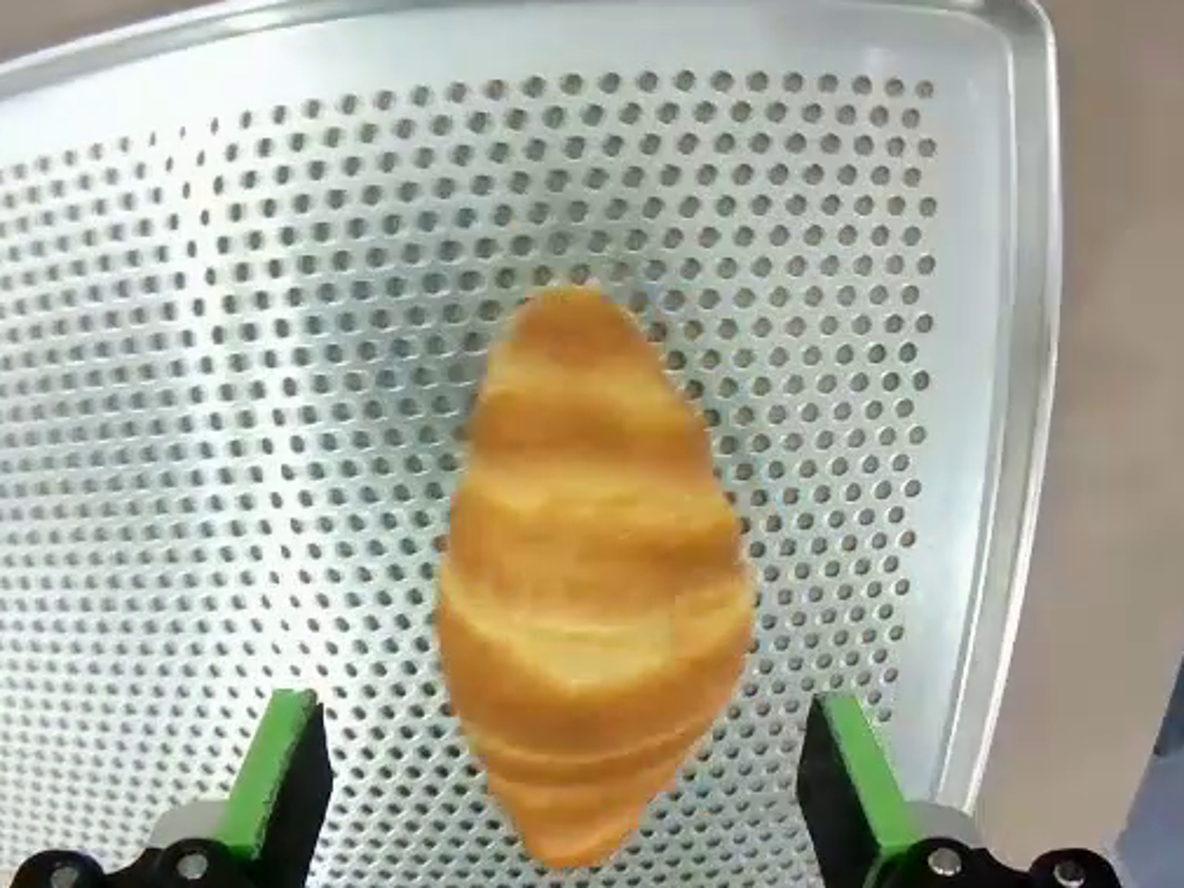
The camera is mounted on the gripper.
object width the croissant	67 mm
